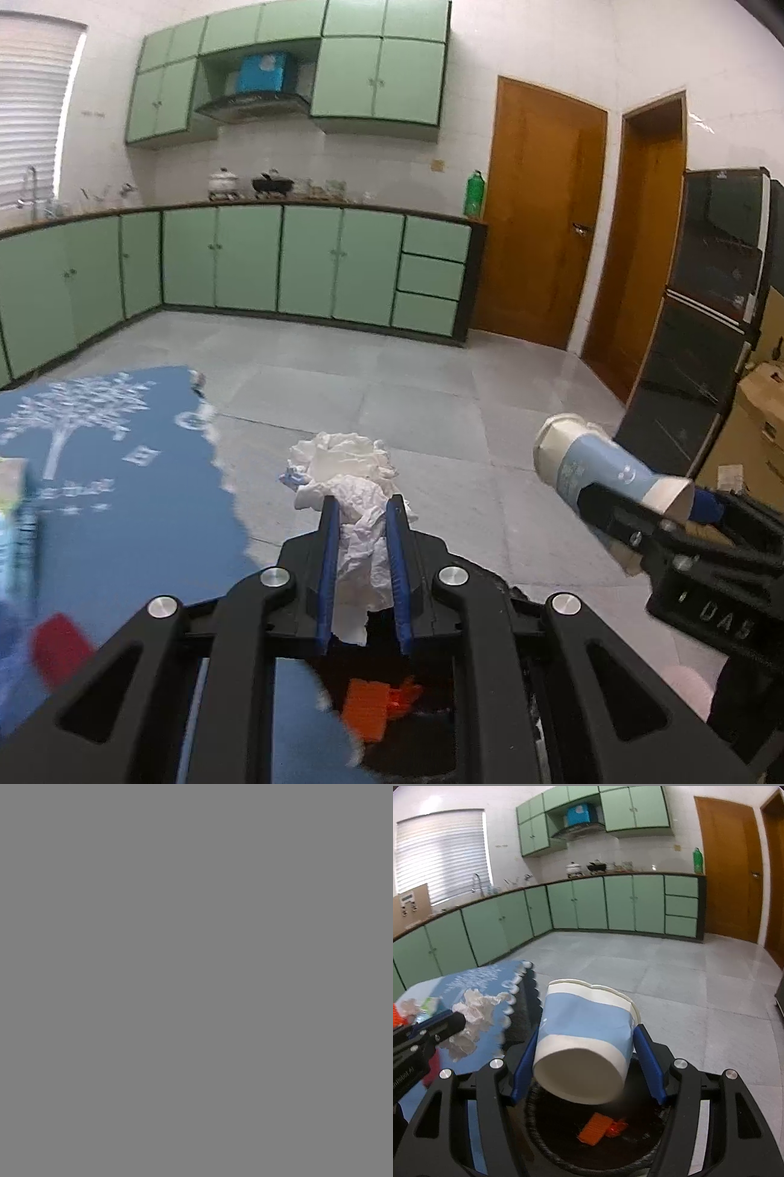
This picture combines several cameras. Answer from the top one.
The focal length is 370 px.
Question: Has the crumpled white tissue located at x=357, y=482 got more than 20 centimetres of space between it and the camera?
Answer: no

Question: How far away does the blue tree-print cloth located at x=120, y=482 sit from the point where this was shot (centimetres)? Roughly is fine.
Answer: approximately 23 centimetres

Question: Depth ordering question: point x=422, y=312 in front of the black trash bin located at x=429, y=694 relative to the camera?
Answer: no

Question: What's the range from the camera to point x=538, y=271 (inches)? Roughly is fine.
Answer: approximately 95 inches

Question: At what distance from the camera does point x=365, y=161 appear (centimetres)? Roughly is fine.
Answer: approximately 219 centimetres

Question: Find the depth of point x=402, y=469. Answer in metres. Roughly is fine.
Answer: approximately 1.10 metres

